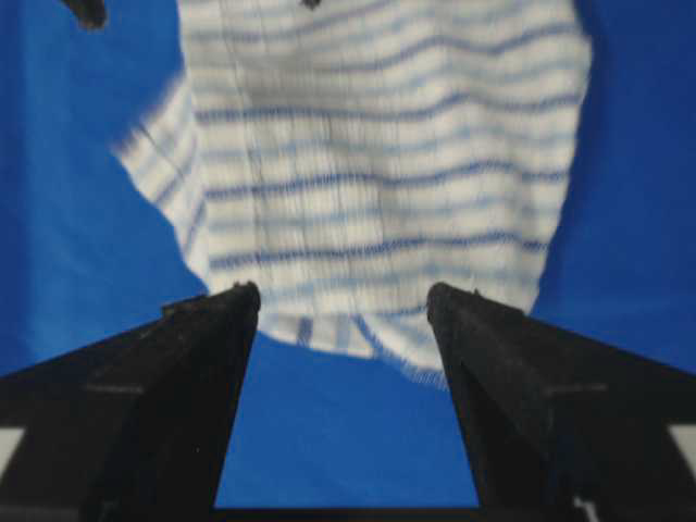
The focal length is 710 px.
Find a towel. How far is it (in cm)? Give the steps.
Position in the image: (342, 154)
Edges: (160, 100), (560, 208)
Apparent size = sqrt((560 - 160)**2 + (208 - 100)**2) = 414 px
Actual size ~ 16.0 cm
Depth = focal length * actual size / apparent size = 710 * 16.0 / 414 = 27.4 cm
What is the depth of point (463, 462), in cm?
25.4
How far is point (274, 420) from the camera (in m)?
0.26
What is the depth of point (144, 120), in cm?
27.8
